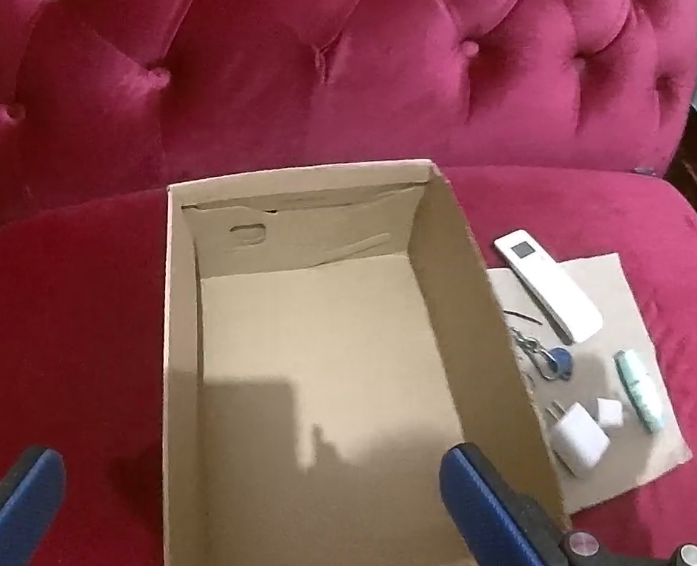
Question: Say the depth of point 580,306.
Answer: Somewhere near 41.0 cm.

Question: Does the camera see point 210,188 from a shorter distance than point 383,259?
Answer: yes

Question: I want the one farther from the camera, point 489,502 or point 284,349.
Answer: Point 284,349, it's more distant.

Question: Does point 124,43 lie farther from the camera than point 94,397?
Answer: yes

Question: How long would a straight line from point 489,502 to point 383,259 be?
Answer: 36.7 cm or so.

